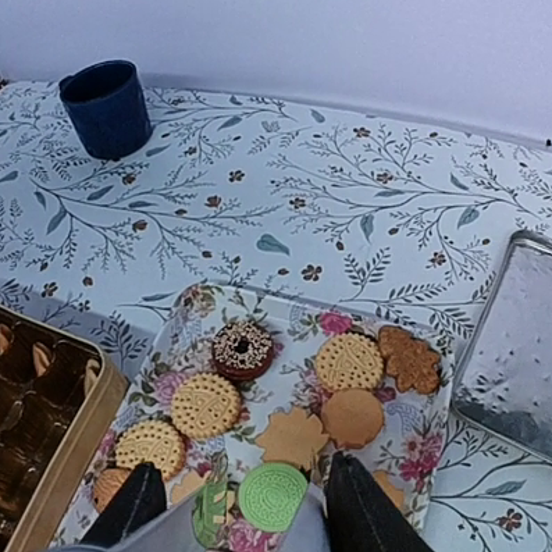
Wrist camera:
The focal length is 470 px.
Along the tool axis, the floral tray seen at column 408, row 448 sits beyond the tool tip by 127 millimetres.
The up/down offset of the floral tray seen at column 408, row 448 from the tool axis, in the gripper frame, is 153 millimetres down.
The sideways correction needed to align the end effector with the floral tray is 108 millimetres to the right.
